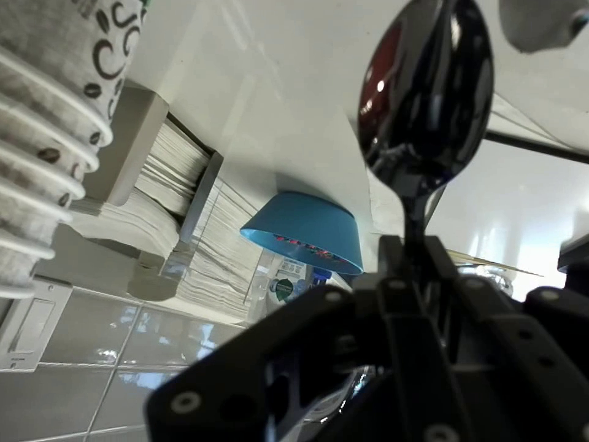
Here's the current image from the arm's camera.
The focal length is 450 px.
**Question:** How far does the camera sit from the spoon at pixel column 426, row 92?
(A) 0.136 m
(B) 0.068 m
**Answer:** A

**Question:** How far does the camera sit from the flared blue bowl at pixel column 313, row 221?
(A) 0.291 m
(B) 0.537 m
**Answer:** B

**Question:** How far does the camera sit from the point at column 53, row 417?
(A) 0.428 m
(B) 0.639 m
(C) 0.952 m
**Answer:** B

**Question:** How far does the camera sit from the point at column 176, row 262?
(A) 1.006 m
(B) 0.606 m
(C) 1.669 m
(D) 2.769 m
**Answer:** B

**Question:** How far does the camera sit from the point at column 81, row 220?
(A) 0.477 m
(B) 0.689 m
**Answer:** A

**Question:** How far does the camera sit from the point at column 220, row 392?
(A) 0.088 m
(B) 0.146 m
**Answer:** A

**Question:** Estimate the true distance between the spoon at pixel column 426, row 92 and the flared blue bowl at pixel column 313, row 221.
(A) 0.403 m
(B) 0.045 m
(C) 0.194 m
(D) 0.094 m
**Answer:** A

